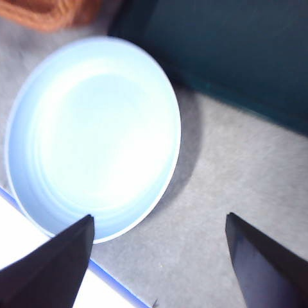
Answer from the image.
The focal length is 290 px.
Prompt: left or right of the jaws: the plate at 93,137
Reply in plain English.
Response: Easy: left.

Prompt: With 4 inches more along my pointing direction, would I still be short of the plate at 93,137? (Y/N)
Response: Y.

